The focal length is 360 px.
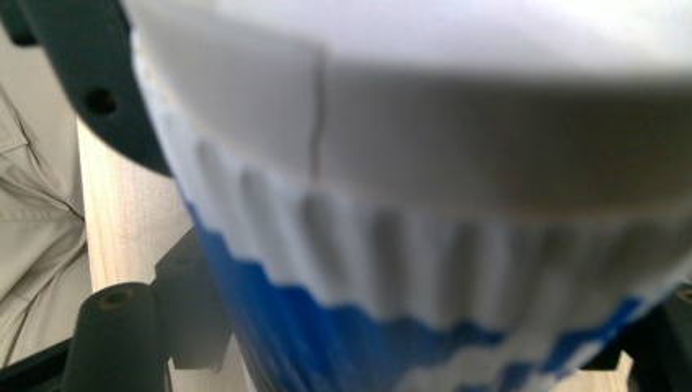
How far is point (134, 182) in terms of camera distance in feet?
0.64

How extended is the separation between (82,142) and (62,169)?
0.10 metres

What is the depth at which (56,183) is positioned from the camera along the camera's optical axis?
27.7 cm

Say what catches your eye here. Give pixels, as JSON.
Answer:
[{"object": "cup", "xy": [425, 245]}]

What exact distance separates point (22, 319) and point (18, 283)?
0.093 feet

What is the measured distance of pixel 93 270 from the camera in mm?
193

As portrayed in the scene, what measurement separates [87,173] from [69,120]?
0.302 ft

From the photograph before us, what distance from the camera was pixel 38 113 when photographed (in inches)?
9.97

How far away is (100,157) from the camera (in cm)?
19.7

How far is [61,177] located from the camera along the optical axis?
27.5 centimetres

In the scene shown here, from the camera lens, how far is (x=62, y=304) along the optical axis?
0.29 meters

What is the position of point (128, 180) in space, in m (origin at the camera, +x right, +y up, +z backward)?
(-0.121, 0.009, -0.196)

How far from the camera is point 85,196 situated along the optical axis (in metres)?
0.20

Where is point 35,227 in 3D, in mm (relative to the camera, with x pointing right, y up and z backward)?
(-248, -25, -281)
